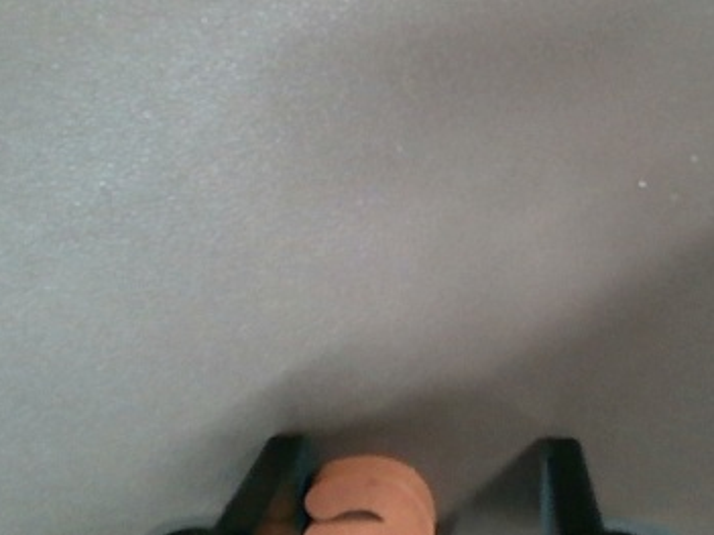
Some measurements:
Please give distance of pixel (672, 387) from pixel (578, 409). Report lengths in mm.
19 millimeters
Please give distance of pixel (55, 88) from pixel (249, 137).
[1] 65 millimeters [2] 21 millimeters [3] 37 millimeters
[3] 37 millimeters
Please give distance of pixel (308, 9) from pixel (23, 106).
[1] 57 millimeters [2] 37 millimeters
[1] 57 millimeters
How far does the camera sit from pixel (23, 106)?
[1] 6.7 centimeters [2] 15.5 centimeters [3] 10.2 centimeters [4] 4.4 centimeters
[2] 15.5 centimeters
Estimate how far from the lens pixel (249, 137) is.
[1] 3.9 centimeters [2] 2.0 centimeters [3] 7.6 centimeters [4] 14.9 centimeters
[4] 14.9 centimeters
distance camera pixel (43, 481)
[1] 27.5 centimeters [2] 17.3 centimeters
[2] 17.3 centimeters
